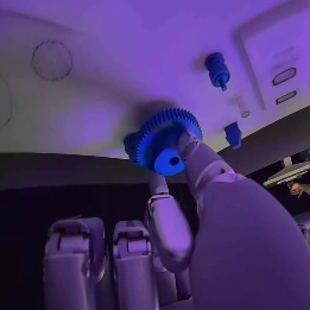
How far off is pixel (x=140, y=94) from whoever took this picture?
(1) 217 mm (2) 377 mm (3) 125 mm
3
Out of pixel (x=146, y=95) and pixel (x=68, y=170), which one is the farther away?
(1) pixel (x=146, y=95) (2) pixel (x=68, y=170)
2
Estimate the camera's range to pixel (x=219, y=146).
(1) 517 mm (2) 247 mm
2
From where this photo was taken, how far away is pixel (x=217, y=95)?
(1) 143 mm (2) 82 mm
1
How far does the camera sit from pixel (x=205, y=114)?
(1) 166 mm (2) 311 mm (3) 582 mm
1
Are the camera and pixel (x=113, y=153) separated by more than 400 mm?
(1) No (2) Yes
1
